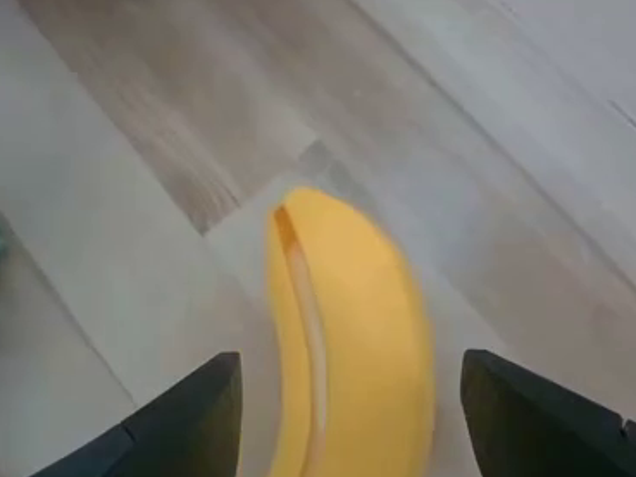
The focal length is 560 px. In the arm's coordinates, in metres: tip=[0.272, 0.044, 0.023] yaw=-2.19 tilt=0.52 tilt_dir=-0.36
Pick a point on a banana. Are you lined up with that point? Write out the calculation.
Banana: pixel (340, 376)
Going straight down, the gripper lands at: (356, 367)
Error right in the image ≈ -0.003 m
Error up in the image ≈ -0.002 m
Image right, in the arm's axes = (cos(yaw), sin(yaw)) = (cos(-2.19), sin(-2.19)) = (-0.580, -0.814)
Image up, in the arm's axes = (-sin(yaw), cos(yaw)) = (0.814, -0.580)
Move = error right × image right + error up × image up = -0.003 × (-0.580, -0.814) + (-0.002) × (0.814, -0.580) = (0.000, 0.004) m
New position = tip + move = (0.272, 0.044) + (0.000, 0.004) = (0.272, 0.048) m
Distance to move = √(0.000² + 0.004²) = 0.004 m
Lined up (within 0.02 m)? 0.004 < 0.02, so yes
